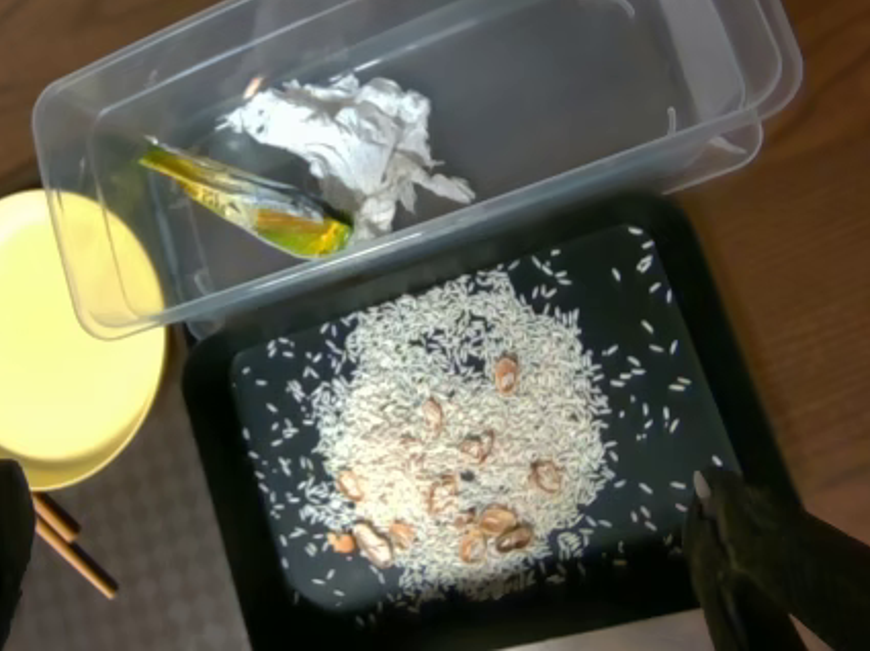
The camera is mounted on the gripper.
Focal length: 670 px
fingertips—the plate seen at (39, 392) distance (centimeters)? Approximately 39.0 cm.
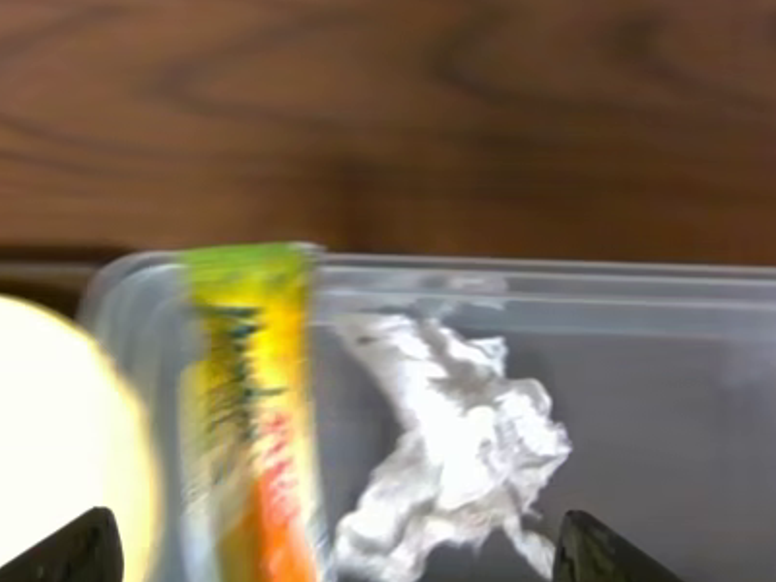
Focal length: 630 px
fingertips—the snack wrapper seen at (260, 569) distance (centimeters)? Approximately 8.7 cm.
